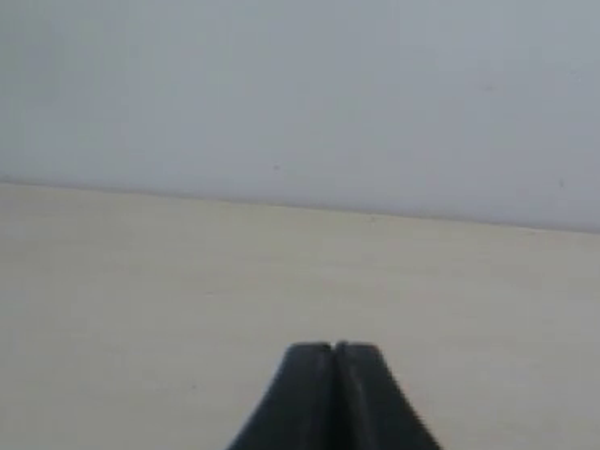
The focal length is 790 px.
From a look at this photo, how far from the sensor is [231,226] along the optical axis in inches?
26.16

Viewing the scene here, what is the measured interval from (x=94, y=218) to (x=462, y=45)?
1.088ft

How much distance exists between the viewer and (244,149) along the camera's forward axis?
68.8 centimetres

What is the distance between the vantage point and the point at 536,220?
2.311 feet

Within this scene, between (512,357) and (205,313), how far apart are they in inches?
8.17

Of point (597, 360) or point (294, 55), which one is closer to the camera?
point (597, 360)

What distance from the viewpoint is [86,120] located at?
687mm

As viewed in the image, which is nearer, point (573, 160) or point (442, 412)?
point (442, 412)

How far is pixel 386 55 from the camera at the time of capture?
641 millimetres

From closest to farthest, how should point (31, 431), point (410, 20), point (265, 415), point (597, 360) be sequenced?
point (265, 415)
point (31, 431)
point (597, 360)
point (410, 20)

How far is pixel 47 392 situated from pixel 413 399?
21.2 centimetres

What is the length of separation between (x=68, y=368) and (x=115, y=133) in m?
0.27

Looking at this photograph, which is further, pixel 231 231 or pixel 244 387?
pixel 231 231

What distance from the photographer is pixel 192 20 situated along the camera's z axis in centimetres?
63.8

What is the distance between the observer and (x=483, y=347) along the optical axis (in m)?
0.54

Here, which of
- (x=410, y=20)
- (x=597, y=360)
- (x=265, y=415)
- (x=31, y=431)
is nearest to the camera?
(x=265, y=415)

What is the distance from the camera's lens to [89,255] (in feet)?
1.99

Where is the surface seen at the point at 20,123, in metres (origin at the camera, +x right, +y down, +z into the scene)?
(-0.240, -0.088, 0.693)

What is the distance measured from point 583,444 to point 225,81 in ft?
1.28

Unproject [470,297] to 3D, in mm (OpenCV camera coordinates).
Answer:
(128, 54, 594)

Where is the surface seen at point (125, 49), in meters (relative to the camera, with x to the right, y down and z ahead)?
(-0.144, -0.145, 0.654)

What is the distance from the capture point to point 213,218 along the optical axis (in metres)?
0.68

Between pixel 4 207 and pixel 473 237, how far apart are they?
0.39 metres
